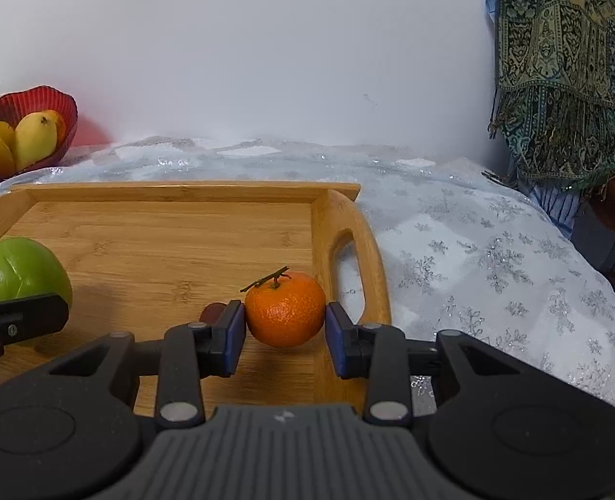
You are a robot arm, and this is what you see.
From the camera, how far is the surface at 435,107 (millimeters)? It's roughly 570mm from the lens.
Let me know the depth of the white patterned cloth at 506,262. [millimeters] It's about 279mm away.
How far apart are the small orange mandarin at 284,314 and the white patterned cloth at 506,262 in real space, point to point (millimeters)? Around 231mm, point to point.
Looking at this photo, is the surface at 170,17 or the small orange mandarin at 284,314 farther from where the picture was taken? The surface at 170,17, I'd say.
